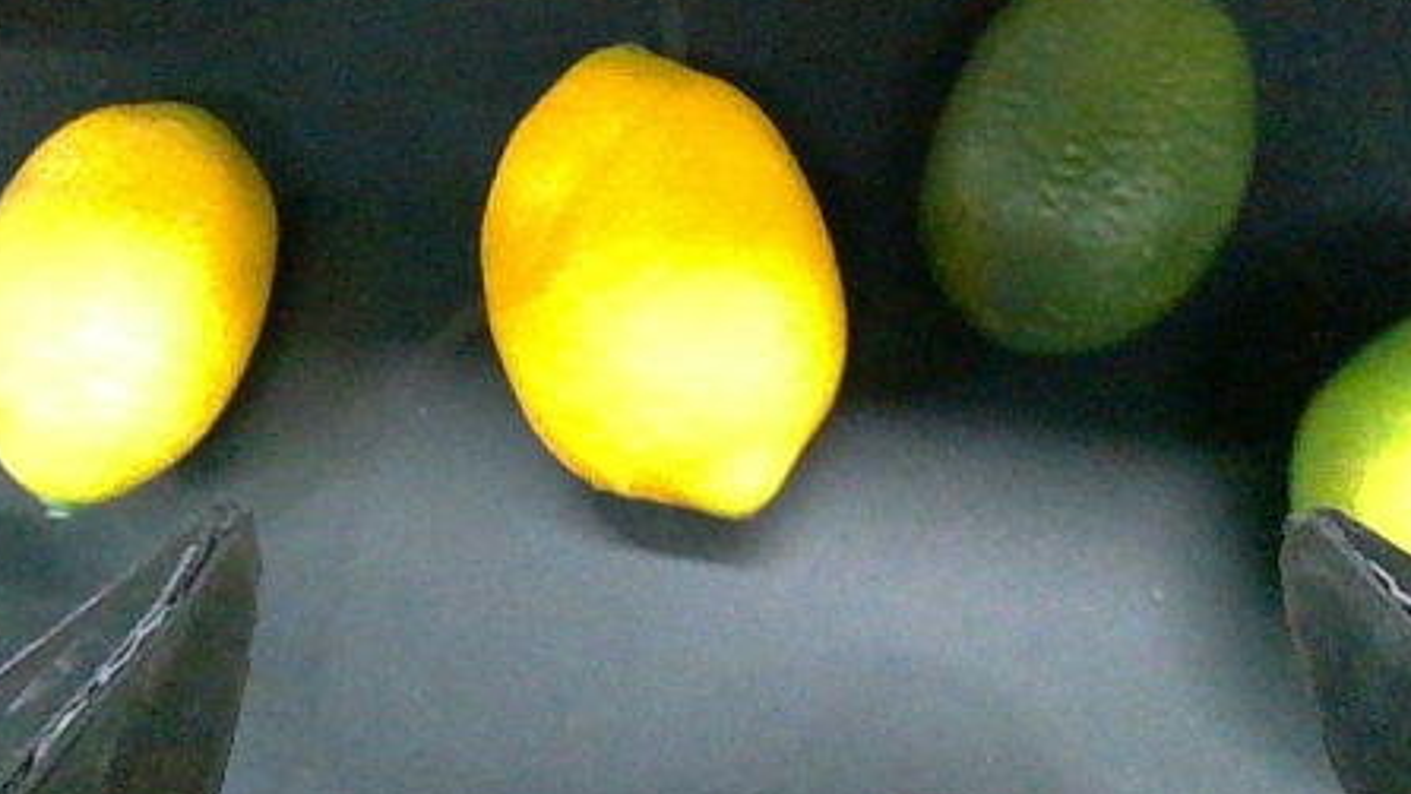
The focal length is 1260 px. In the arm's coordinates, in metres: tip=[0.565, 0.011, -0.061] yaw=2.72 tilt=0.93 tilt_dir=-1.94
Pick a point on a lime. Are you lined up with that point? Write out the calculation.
Lime: at (1093, 147)
Going straight down, the gripper lands at: (752, 701)
Gap right in the picture ≈ 0.059 m
Gap up in the picture ≈ 0.087 m
Picture right, in the arm's axes = (cos(yaw), sin(yaw)) = (cos(2.72), sin(2.72)) = (-0.912, 0.409)
Picture up, in the arm's axes = (-sin(yaw), cos(yaw)) = (-0.409, -0.912)
Move = gap right × picture right + gap up × picture up = 0.059 × (-0.912, 0.409) + 0.087 × (-0.409, -0.912) = (-0.089, -0.055) m
New position = tip + move = (0.565, 0.011) + (-0.089, -0.055) = (0.476, -0.044) m
Length of the move = √((-0.089)² + (-0.055)²) = 0.105 m
Lined up (within 0.02 m)? 0.105 ≥ 0.02, so no
